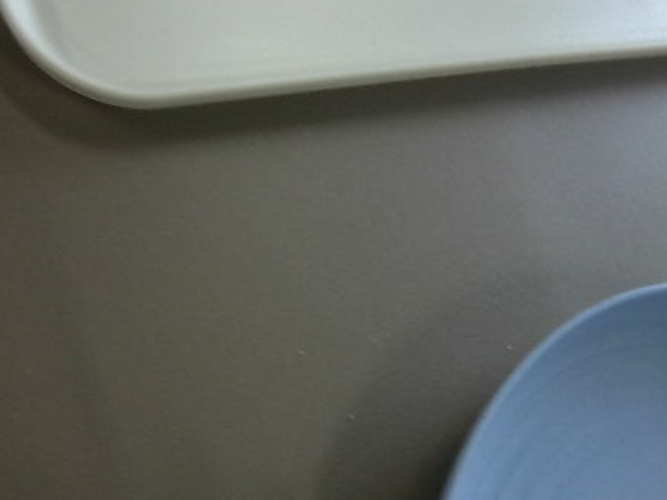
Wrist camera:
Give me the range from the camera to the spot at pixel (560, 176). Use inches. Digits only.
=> 11.0
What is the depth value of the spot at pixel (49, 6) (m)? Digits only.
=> 0.227
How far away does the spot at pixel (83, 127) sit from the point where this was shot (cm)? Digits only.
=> 22.1
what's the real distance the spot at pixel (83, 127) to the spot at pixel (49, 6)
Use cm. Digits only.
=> 4.1
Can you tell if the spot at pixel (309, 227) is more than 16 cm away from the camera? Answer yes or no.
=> yes
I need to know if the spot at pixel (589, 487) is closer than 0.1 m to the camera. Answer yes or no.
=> no
